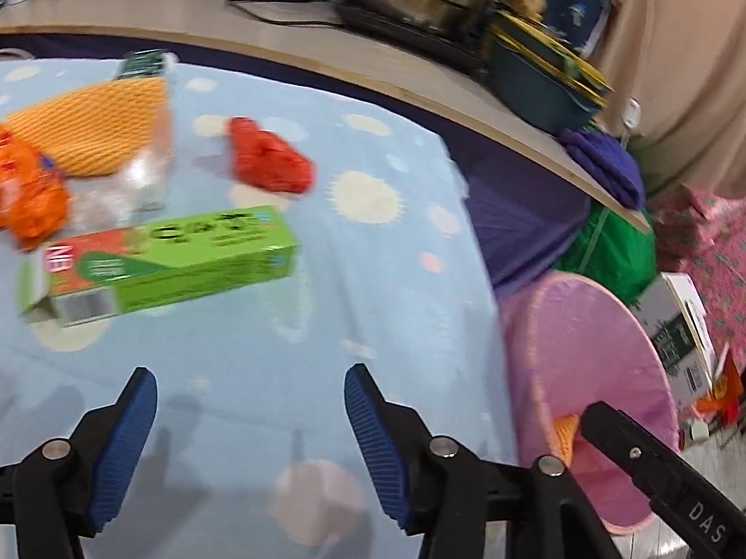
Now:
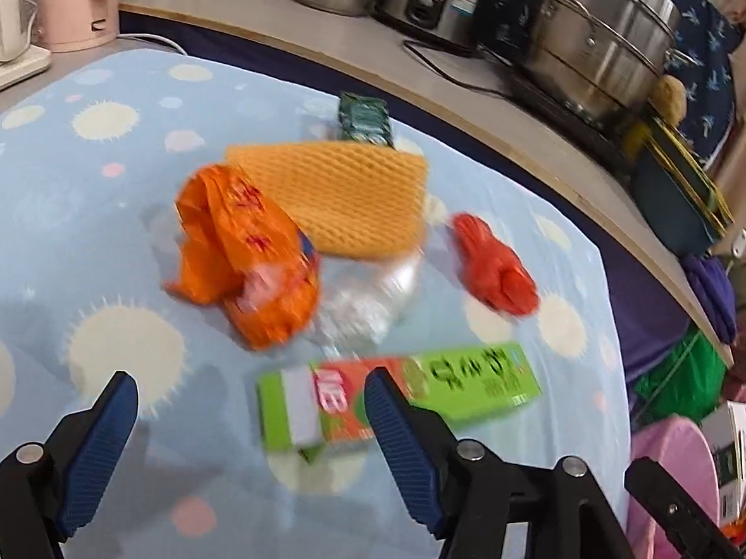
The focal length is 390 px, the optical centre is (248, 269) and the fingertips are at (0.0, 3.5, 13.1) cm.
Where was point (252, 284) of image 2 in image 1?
[3, 197]
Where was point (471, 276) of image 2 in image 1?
[235, 165]
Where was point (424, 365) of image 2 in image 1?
[148, 230]
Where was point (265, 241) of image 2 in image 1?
[10, 165]
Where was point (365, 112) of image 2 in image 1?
[138, 62]
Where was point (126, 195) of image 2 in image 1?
out of view
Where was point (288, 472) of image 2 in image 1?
[46, 335]
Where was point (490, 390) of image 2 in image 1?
[224, 242]
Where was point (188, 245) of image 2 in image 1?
out of view
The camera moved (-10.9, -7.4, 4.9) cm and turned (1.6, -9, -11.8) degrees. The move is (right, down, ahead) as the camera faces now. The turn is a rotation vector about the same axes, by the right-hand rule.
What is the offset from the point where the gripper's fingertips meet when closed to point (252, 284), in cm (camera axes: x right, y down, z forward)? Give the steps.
Same point in image 1: (3, 197)
Lens distortion: too large to triangulate
Estimated depth: about 18.0 cm
Right of the camera = (x - centre x) * depth / focal length = (252 - 248) * 18.0 / 390 = 0.2 cm
Down from the camera = (y - centre y) * depth / focal length = (284 - 269) * 18.0 / 390 = 0.7 cm
From the fingertips = (right, down, depth) - fingertips = (0.2, 0.7, 18.0) - (0.0, 3.5, 13.1) = (0.2, -2.8, 4.9) cm
Would the fingertips close on that exact spot? no
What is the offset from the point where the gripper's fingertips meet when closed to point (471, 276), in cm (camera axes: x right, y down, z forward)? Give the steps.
Same point in image 1: (235, 165)
Lens distortion: too large to triangulate
Estimated depth: about 25.3 cm
Right of the camera: about 16.3 cm
Down from the camera: about 0.5 cm
From the fingertips = (right, down, depth) - fingertips = (16.3, 0.5, 25.3) - (0.0, 3.5, 13.1) = (16.3, -3.0, 12.2) cm
Would the fingertips close on that exact spot? no
